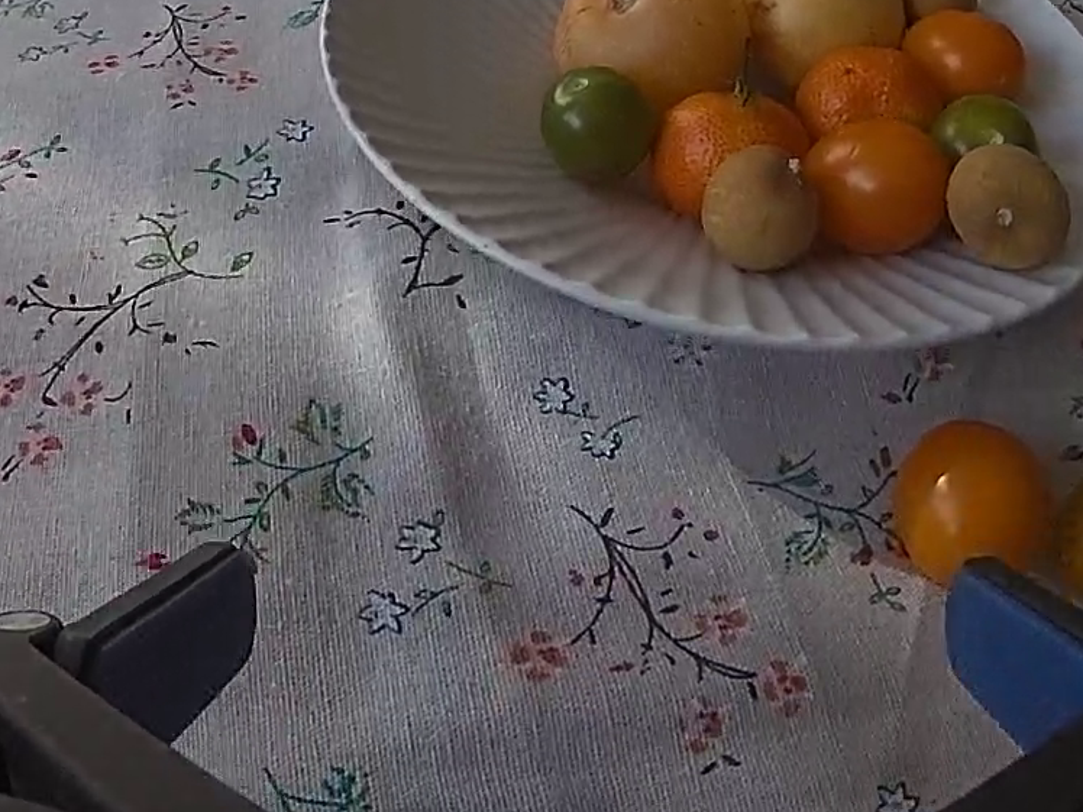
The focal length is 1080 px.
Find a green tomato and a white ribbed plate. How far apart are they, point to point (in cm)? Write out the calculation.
Green tomato: at (598, 120), depth ≈ 23.5 cm
White ribbed plate: at (436, 36), depth ≈ 26.1 cm
Offset in the image plane ≈ 4.8 cm
Depth offset = 26.1 - 23.5 = 2.6 cm
Distance = √(offset in the image plane² + depth offset²) = √(4.8² + 2.6²) = 5.5 cm
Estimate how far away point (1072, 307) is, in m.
0.25
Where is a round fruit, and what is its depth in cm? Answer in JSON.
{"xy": [967, 494], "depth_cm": 19.2}
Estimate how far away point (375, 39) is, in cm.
24.5
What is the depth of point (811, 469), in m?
0.22
